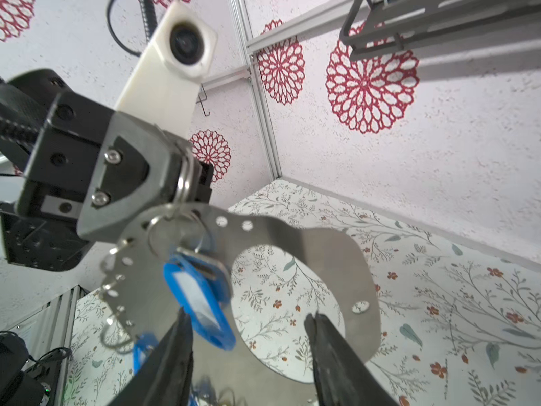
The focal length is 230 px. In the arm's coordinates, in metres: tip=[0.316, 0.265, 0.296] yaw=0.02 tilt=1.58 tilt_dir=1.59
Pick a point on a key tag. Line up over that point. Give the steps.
Key tag: at (196, 302)
Going straight down, the gripper lands: below the image
Offset right in the image ≈ -0.018 m
Offset up in the image ≈ 0.001 m
Image right, in the arm's axes = (cos(yaw), sin(yaw)) = (cos(0.02), sin(0.02)) = (1.000, 0.020)
Image up, in the arm's axes = (-sin(yaw), cos(yaw)) = (-0.020, 1.000)
Move = offset right · image right + offset up · image up = -0.018 · (1.000, 0.020) + 0.001 · (-0.020, 1.000) = (-0.018, 0.001) m
Target = tip + move = (0.316, 0.265) + (-0.018, 0.001) = (0.298, 0.266) m
Distance to move = √((-0.018)² + 0.001²) = 0.018 m
Lined up before moving (within 0.02 m)? 0.018 < 0.02, so yes
